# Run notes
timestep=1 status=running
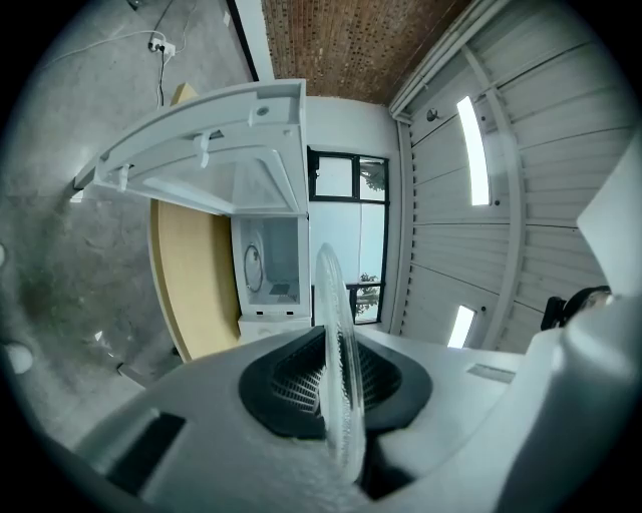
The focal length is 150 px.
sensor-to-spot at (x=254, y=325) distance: 43cm
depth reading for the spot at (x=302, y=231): 43cm
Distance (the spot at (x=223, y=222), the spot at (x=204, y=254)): 12cm
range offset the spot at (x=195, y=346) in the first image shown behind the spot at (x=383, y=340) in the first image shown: 16cm
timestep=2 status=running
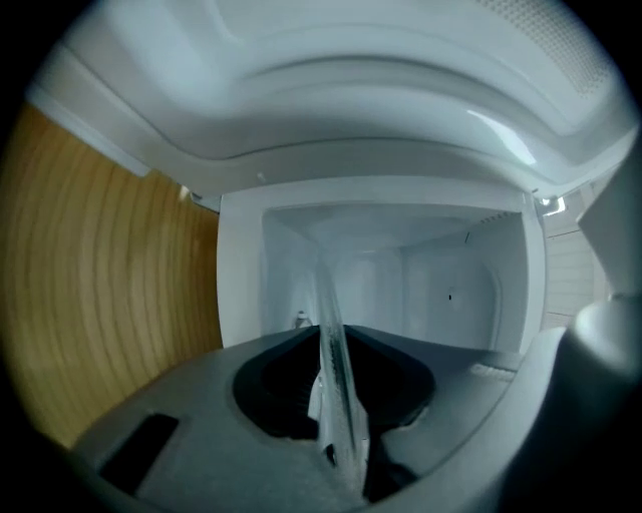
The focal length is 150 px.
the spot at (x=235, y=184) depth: 6cm
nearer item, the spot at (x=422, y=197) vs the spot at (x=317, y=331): The spot at (x=422, y=197)
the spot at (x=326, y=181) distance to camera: 7cm
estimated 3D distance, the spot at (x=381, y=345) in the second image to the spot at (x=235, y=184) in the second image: 10cm
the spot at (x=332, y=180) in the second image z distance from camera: 7cm
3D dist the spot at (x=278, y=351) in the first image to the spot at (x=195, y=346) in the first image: 34cm
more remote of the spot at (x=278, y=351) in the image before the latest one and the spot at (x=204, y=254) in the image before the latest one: The spot at (x=204, y=254) in the image before the latest one
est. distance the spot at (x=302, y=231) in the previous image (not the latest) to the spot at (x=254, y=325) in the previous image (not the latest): 33cm
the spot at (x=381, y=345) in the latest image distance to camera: 7cm
